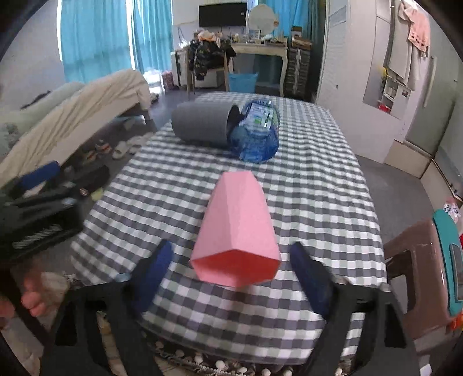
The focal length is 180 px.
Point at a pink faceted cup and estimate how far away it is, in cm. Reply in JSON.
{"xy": [239, 226], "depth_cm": 11.4}
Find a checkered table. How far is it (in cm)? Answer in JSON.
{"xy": [318, 179], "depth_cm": 23.2}
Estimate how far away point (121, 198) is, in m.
0.217
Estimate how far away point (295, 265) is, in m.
0.095
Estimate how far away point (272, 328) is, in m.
0.117
